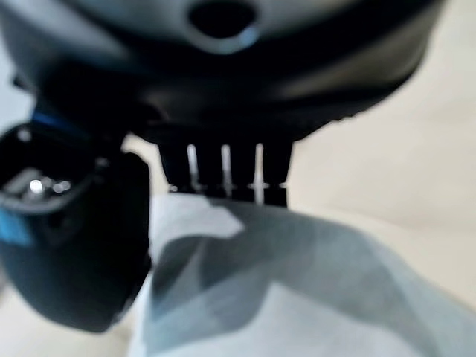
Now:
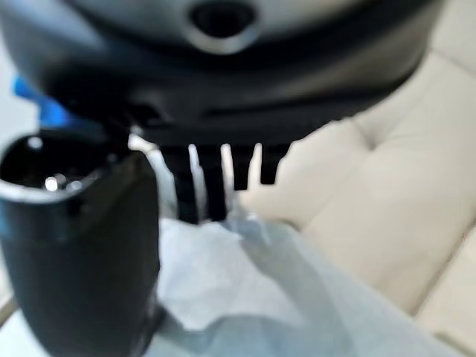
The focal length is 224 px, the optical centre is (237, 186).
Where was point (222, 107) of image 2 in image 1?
on the gripper
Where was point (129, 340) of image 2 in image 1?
on the gripper
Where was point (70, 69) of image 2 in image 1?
on the gripper
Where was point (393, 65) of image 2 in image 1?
on the gripper
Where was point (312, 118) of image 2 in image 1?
on the gripper
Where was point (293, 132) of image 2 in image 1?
on the gripper
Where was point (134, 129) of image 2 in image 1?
on the gripper
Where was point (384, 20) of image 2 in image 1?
on the gripper
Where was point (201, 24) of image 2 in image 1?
on the gripper
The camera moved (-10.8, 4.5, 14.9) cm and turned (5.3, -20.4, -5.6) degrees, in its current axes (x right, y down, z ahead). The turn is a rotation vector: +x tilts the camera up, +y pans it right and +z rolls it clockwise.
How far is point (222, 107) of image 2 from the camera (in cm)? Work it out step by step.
Same point in image 1: it moves with the camera, so can't triangulate
Estimated depth ≈ 5.5 cm
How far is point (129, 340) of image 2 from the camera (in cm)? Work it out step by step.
Same point in image 1: it moves with the camera, so can't triangulate
Estimated depth ≈ 8.5 cm
